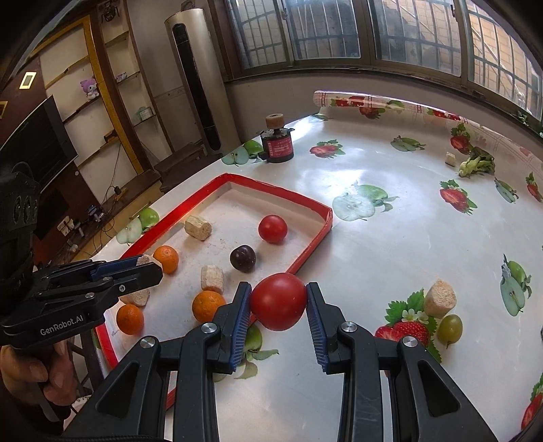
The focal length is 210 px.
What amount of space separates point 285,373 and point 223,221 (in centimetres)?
21.4

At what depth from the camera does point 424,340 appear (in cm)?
13.6

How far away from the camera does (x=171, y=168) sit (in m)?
1.28

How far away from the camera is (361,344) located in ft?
0.22

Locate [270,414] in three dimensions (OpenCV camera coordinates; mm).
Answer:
(-5, 147, 123)

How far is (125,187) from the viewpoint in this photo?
59.62 inches

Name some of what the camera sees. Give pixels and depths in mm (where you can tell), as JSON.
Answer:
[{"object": "red tomato", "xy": [278, 300], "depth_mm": 104}, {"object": "green grape", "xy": [449, 327]}, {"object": "beige chunk", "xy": [439, 299], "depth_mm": 133}, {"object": "green vegetable", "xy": [477, 165]}]

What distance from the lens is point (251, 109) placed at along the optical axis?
1715mm

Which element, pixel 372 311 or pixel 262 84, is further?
pixel 262 84

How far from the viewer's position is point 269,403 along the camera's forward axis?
0.428 feet

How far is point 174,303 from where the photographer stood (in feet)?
0.69

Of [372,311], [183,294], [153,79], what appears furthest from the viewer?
[153,79]

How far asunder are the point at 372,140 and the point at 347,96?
13.9cm

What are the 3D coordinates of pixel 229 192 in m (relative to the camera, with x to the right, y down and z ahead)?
(-0.081, -0.070, 0.341)

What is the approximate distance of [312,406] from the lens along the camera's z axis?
0.12 metres

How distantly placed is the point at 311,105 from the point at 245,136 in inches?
36.11

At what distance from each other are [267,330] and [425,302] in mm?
151

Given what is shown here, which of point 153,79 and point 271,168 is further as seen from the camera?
point 153,79
